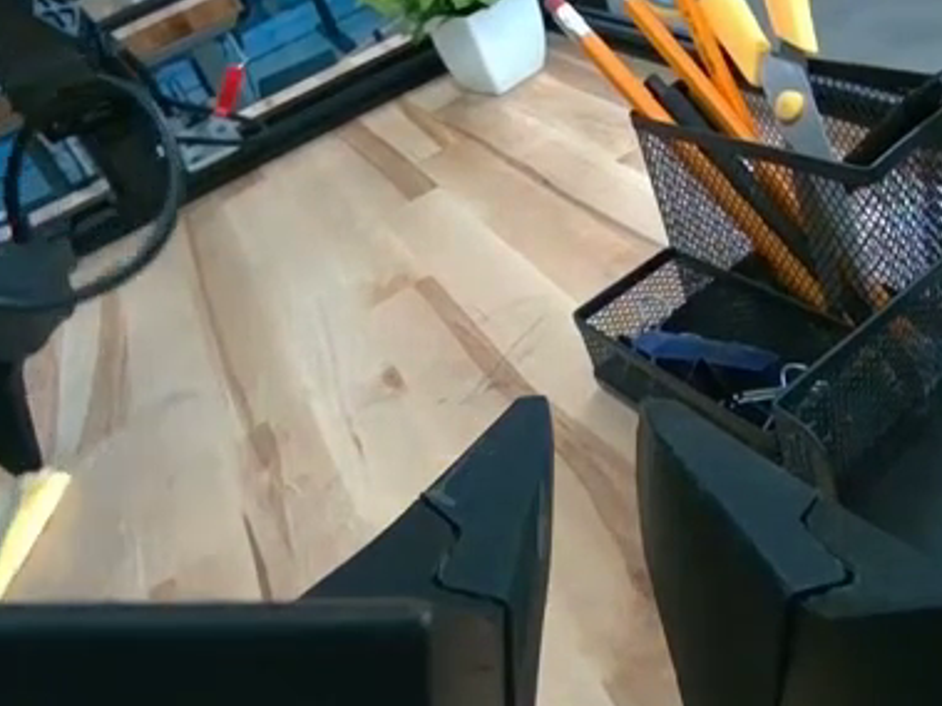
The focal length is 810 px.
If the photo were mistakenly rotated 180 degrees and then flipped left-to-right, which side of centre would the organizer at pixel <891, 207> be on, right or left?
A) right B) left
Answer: A
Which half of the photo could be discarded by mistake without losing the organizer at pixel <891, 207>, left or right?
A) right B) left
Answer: B
